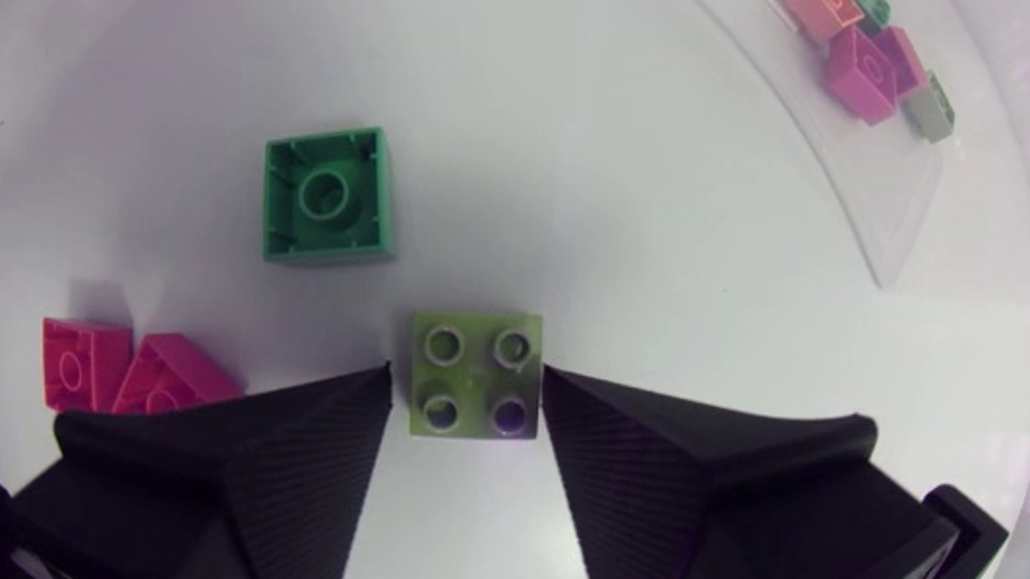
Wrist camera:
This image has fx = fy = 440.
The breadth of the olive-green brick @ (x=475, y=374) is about 3.1 centimetres.
